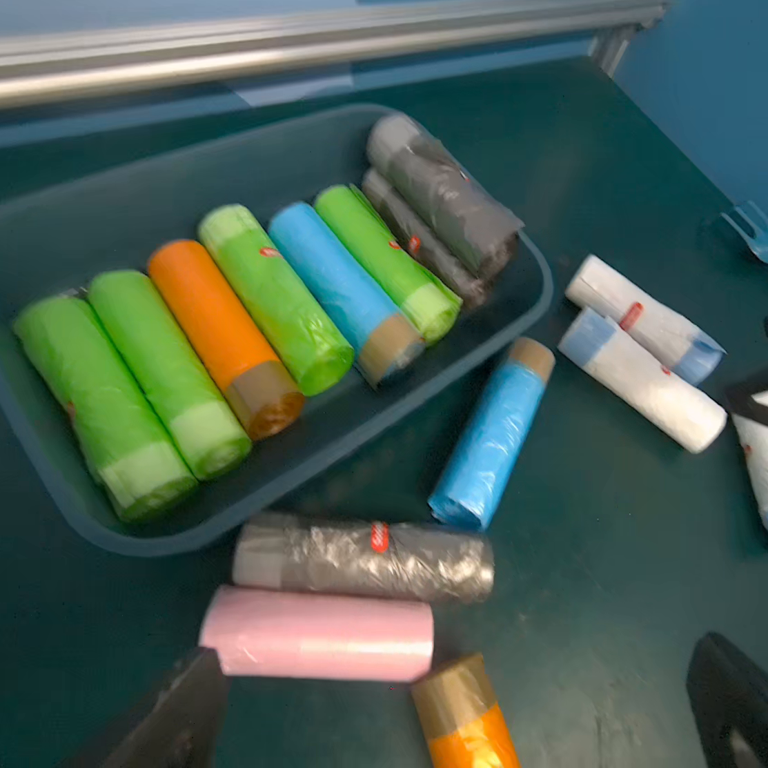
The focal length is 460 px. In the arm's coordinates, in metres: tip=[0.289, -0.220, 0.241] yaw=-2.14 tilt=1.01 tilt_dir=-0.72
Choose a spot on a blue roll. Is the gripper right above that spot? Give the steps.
Blue roll: pixel (466, 499)
Where the gripper would land: (371, 665)
Gap right in the picture ≈ 0.054 m
Gap up in the picture ≈ 0.089 m
Picture right, in the arm's axes = (cos(yaw), sin(yaw)) = (cos(-2.14), sin(-2.14)) = (-0.539, -0.842)
Picture up, in the arm's axes = (-sin(yaw), cos(yaw)) = (0.842, -0.539)
Move = gap right × picture right + gap up × picture up = 0.054 × (-0.539, -0.842) + 0.089 × (0.842, -0.539) = (0.046, -0.093) m
Goal = tip + move = (0.289, -0.220) + (0.046, -0.093) = (0.335, -0.313) m
Length of the move = √(0.046² + (-0.093)²) = 0.104 m
Lined up (within 0.02 m)? 0.104 ≥ 0.02, so no
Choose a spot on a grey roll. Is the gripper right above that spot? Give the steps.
Grey roll: pixel (374, 559)
Where the gripper would land: (371, 665)
Gap right in the picture ≈ -0.003 m
Gap up in the picture ≈ 0.051 m
Picture right, in the arm's axes = (cos(yaw), sin(yaw)) = (cos(-2.14), sin(-2.14)) = (-0.539, -0.842)
Picture up, in the arm's axes = (-sin(yaw), cos(yaw)) = (0.842, -0.539)
Move = gap right × picture right + gap up × picture up = -0.003 × (-0.539, -0.842) + 0.051 × (0.842, -0.539) = (0.045, -0.025) m
Goal = tip + move = (0.289, -0.220) + (0.045, -0.025) = (0.334, -0.245) m
Length of the move = √(0.045² + (-0.025)²) = 0.051 m
Lined up (within 0.02 m)? 0.051 ≥ 0.02, so no
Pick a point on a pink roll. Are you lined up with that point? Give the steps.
Pink roll: pixel (273, 634)
Where the gripper would land: (371, 665)
Gap right in the picture ≈ -0.054 m
Gap up in the picture ≈ 0.014 m
Picture right, in the arm's axes = (cos(yaw), sin(yaw)) = (cos(-2.14), sin(-2.14)) = (-0.539, -0.842)
Picture up, in the arm's axes = (-sin(yaw), cos(yaw)) = (0.842, -0.539)
Move = gap right × picture right + gap up × picture up = -0.054 × (-0.539, -0.842) + 0.014 × (0.842, -0.539) = (0.041, 0.038) m
Goal = tip + move = (0.289, -0.220) + (0.041, 0.038) = (0.330, -0.182) m
Length of the move = √(0.041² + 0.038²) = 0.056 m
Lined up (within 0.02 m)? 0.056 ≥ 0.02, so no
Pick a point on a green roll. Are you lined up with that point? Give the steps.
Green roll: pixel (213, 441)
Where the gripper would land: (371, 665)
Gap right in the picture ≈ -0.106 m
Gap up in the picture ≈ 0.112 m
Picture right, in the arm's axes = (cos(yaw), sin(yaw)) = (cos(-2.14), sin(-2.14)) = (-0.539, -0.842)
Picture up, in the arm's axes = (-sin(yaw), cos(yaw)) = (0.842, -0.539)
Move = gap right × picture right + gap up × picture up = -0.106 × (-0.539, -0.842) + 0.112 × (0.842, -0.539) = (0.151, 0.029) m
Goal = tip + move = (0.289, -0.220) + (0.151, 0.029) = (0.440, -0.191) m
Length of the move = √(0.151² + 0.029²) = 0.154 m
Lined up (within 0.02 m)? 0.154 ≥ 0.02, so no
